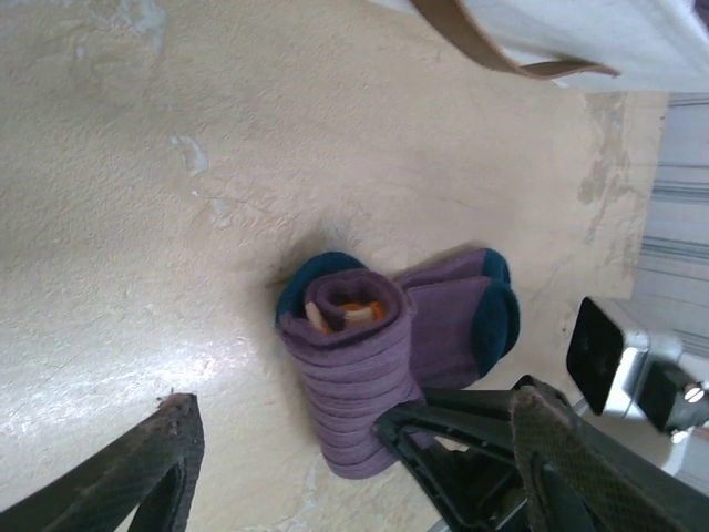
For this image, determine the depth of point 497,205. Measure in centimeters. 28 cm.
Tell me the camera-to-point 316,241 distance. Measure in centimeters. 19 cm.
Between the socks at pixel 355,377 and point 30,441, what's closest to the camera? Point 30,441.
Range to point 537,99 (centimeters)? 29 cm.
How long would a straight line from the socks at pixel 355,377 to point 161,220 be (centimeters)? 9 cm.
